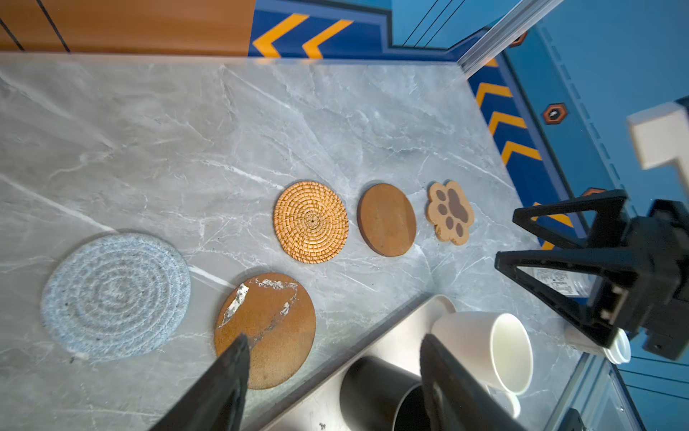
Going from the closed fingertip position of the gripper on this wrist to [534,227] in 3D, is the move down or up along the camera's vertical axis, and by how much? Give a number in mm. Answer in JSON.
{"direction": "up", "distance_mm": 34}

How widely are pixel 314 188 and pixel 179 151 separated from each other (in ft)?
0.54

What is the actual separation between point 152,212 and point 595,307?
38.8cm

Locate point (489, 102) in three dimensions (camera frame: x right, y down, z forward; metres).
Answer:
(0.418, -0.278, 0.661)

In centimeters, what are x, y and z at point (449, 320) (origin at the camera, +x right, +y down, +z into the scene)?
(16.4, 15.0, 35.4)

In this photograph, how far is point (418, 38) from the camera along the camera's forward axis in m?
0.51

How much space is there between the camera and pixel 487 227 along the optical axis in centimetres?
50.5

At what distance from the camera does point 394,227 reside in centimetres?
37.9

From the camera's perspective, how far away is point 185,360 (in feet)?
0.77

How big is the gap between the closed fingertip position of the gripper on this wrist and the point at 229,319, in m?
0.20

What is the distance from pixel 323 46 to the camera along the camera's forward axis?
0.42 meters

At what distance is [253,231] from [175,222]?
80 mm

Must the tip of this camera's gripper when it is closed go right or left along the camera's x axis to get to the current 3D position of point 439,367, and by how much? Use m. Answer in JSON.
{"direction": "right", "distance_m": 0.035}

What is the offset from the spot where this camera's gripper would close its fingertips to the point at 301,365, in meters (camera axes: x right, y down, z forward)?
(-0.040, 0.113, 0.179)

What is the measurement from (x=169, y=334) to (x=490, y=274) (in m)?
0.52

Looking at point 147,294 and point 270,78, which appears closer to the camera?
point 147,294

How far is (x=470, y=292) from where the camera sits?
437mm

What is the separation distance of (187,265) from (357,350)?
22.7 centimetres

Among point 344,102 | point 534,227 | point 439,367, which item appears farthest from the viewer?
point 344,102

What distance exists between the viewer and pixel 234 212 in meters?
0.29

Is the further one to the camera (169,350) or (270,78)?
(270,78)

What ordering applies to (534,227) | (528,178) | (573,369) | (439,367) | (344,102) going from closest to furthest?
(439,367), (534,227), (344,102), (573,369), (528,178)

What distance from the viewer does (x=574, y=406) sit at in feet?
1.61

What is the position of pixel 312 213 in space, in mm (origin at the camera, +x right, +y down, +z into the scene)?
(-35, 3, 328)

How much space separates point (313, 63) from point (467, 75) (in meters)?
0.51

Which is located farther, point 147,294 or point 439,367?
point 147,294

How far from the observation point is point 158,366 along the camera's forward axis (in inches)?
8.89
